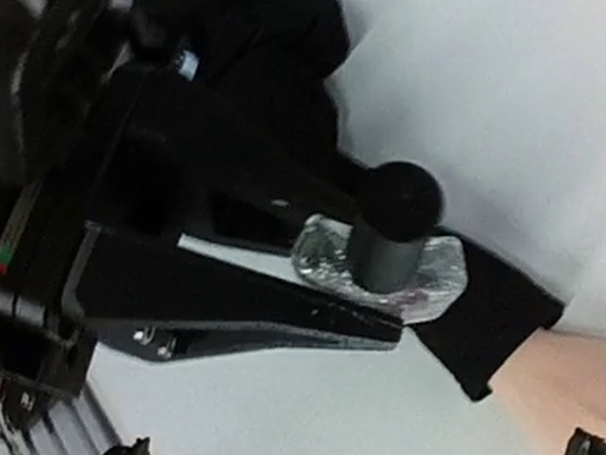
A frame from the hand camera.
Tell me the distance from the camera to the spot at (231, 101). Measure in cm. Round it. It's roughly 50 cm from the lens.
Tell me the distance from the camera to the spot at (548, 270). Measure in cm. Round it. Roughly 41 cm.
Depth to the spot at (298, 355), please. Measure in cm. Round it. About 45 cm.
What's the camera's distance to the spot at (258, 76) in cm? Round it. Its depth is about 49 cm.
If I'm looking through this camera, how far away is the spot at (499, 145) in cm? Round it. Around 46 cm.
